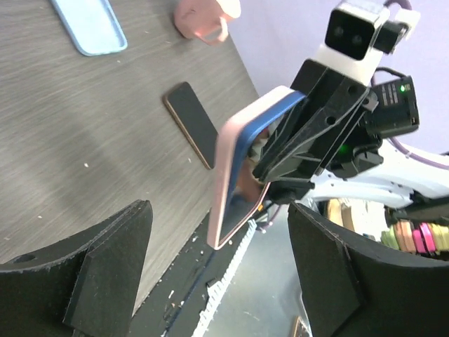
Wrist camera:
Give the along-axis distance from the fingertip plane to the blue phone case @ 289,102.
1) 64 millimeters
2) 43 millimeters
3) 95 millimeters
1
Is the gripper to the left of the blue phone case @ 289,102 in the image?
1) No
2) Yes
2
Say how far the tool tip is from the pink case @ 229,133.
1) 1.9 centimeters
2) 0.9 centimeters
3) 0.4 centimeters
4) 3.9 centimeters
4
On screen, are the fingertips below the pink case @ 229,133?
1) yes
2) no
1
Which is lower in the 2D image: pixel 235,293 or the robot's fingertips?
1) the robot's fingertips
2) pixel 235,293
2
